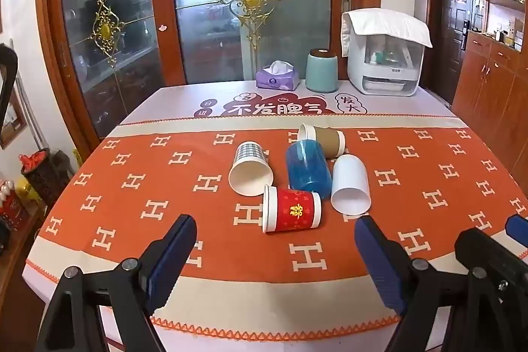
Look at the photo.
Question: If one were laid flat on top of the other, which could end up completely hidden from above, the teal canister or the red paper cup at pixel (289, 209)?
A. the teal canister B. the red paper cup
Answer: B. the red paper cup

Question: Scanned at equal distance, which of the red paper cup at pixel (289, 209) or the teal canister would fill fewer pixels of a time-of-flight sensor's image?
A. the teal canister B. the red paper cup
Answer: B. the red paper cup

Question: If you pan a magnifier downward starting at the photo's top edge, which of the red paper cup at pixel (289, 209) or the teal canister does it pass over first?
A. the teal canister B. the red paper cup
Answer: A. the teal canister

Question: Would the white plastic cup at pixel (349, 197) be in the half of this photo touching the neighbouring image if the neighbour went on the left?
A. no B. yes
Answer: A. no

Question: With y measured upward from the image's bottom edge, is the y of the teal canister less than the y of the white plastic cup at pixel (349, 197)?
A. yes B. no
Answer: B. no

